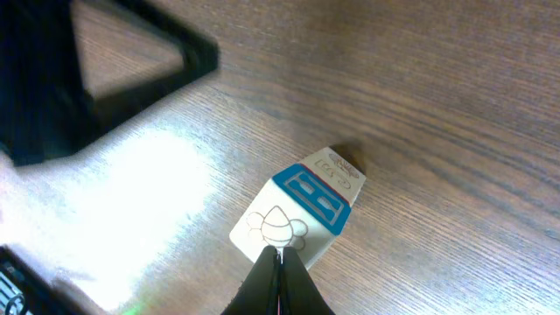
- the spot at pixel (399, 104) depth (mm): 159
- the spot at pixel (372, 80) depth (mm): 163
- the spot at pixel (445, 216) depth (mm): 158
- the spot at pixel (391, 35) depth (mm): 155
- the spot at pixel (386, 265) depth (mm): 176
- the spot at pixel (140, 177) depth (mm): 252
